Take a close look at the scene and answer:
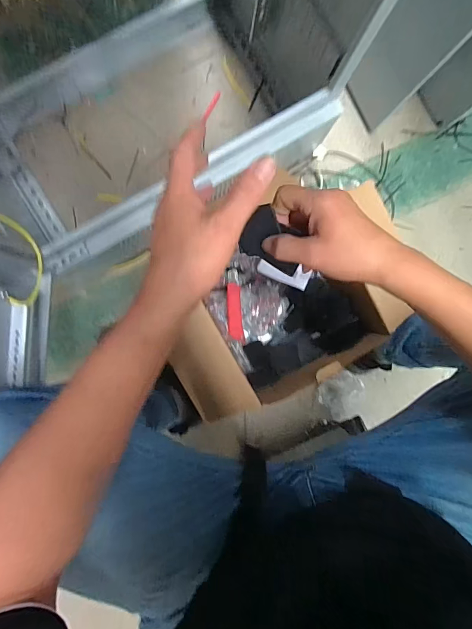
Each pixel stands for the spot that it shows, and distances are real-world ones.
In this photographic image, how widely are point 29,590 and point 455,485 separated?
439mm

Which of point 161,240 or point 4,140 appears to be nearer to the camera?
point 161,240

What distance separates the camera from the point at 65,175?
801mm

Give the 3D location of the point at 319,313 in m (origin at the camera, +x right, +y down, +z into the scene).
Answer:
(0.166, -0.002, 0.743)

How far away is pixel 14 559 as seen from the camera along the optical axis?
0.248 m

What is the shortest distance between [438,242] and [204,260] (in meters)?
0.775

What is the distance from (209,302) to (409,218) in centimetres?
49.5

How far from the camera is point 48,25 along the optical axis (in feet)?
2.630

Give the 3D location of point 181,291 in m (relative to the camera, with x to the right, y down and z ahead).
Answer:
(-0.040, -0.017, 0.277)

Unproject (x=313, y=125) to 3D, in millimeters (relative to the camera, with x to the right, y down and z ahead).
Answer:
(138, -335, 665)

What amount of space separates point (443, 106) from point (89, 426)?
943 millimetres

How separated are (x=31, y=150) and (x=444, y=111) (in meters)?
0.892

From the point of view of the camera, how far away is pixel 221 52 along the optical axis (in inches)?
32.44

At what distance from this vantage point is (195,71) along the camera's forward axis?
0.807m

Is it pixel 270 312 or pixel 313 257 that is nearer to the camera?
pixel 313 257

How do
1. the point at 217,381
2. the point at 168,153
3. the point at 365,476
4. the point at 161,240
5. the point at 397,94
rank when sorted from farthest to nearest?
the point at 168,153
the point at 397,94
the point at 217,381
the point at 365,476
the point at 161,240

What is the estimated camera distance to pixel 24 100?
768 mm

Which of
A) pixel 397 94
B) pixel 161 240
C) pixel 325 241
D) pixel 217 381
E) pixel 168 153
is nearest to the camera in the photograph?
pixel 161 240

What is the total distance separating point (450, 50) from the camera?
60.2cm

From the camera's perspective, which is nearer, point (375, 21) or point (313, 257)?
point (313, 257)

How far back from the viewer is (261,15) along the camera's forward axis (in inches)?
27.16

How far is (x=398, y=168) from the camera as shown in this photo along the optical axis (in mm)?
842

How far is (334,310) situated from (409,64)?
0.461 m
